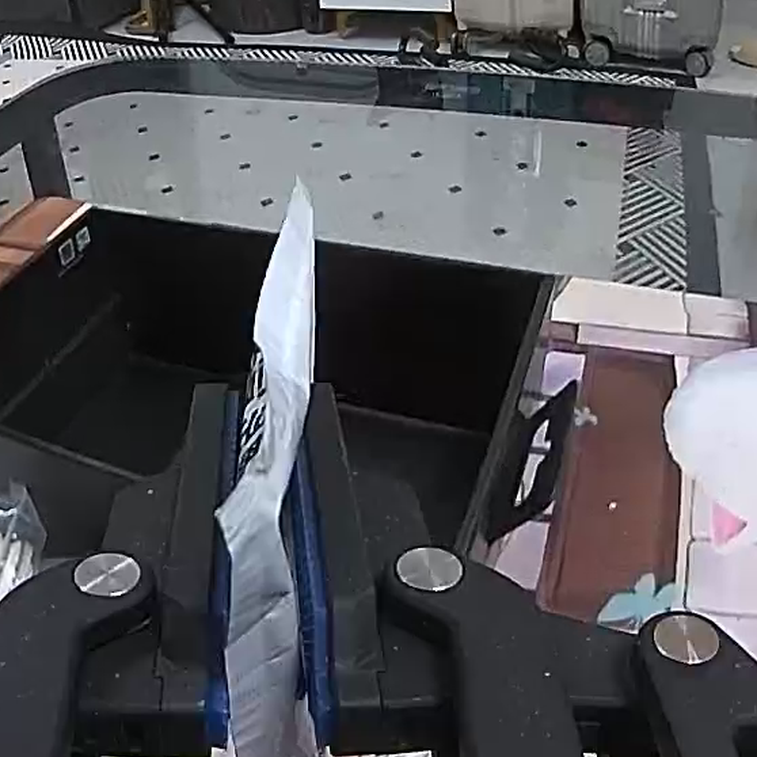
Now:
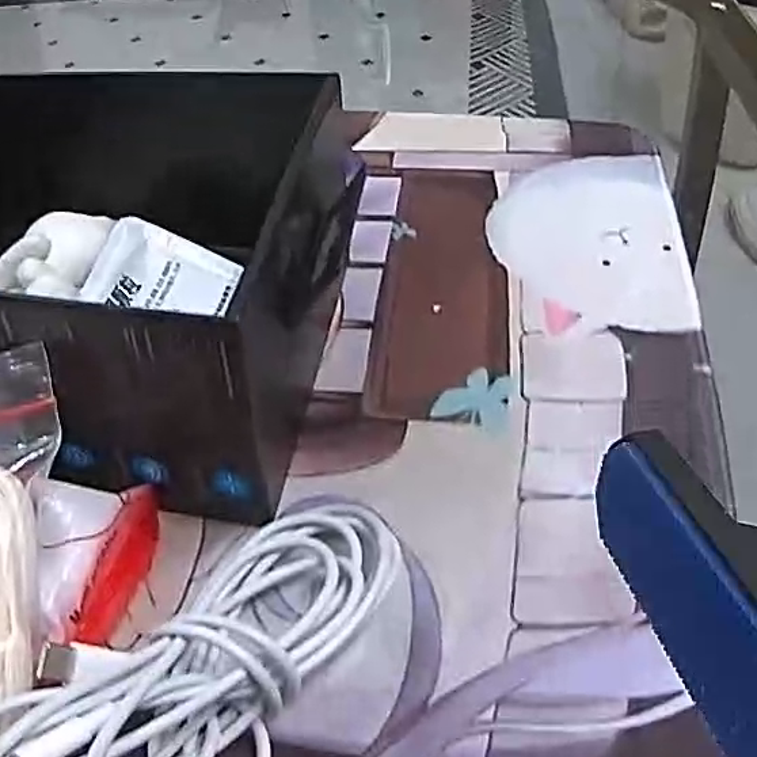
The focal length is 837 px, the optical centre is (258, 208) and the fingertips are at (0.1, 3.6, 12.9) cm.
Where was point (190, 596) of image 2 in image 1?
out of view
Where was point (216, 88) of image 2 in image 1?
[432, 274]
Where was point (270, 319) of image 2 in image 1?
[481, 553]
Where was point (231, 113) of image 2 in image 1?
[446, 301]
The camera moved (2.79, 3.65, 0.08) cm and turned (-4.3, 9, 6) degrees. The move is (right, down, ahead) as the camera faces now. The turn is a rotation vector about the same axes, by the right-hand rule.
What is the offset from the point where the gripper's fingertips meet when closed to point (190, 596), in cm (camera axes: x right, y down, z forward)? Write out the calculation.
Same point in image 1: out of view, so can't triangulate
Depth ≈ 19.4 cm
Right of the camera ≈ -1.7 cm
Down from the camera ≈ 9.7 cm
Offset = (right, down, depth) − fingertips = (-1.7, 9.7, 19.4) − (0.1, 3.6, 12.9) = (-1.8, 6.1, 6.5) cm
Between the fingers? no
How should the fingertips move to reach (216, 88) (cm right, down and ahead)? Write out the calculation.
Same point in image 1: (432, 274)
Lens distortion: small
Corrected for the turn = (432, 274) rotated by (4.3, -9, -6) degrees = (301, 199)
Disparity in y = 199 − 88 = 111 px
Pixels from centre = 199 − 208 = -9 px
Depth = (focal length × move down − pixels from centre × move ahead) / disparity = (837 × 3.65 − (-9) × 0.08) / 111 = (3055.05 − (-0.72)) / 111 = 3055.77 / 111 = 27.5 cm
Right of the camera = (x − centre x) × depth / focal length = (216 − 258) × 27.5 / 837 = -1.4 cm
Down from the camera = (y − centre y) × depth / focal length = (88 − 208) × 27.5 / 837 = -3.9 cm
Offset = (right, down, depth) − fingertips = (-1.4, -3.9, 27.5) − (0.1, 3.6, 12.9) = (-1.5, -7.5, 14.6) cm
Between the fingers? no
